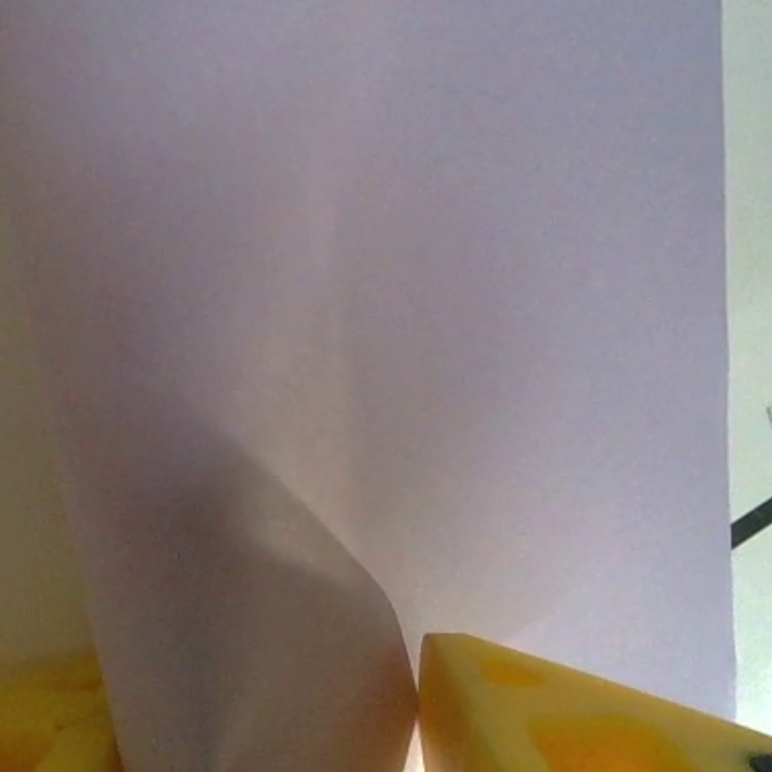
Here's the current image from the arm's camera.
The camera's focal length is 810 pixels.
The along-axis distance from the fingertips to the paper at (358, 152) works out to 16 mm.
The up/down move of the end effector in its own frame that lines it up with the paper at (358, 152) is 56 mm up.
